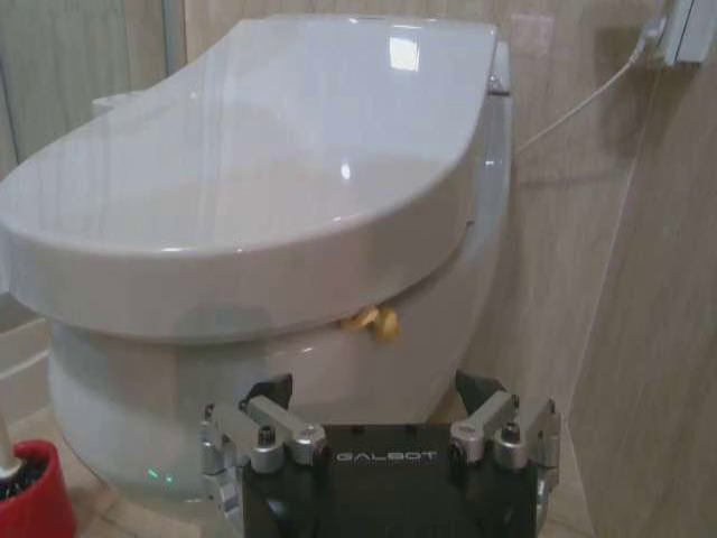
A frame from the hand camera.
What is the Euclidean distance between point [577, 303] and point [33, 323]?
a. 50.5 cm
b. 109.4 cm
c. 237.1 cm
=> b.
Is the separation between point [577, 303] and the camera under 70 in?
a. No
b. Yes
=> b.
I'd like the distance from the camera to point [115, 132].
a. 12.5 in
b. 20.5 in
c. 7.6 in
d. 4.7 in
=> a.
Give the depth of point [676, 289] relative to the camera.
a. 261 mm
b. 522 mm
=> b.
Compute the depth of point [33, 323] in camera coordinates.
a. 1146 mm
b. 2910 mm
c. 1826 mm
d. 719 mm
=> d.
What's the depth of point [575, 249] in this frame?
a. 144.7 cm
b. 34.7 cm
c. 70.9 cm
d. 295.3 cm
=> c.
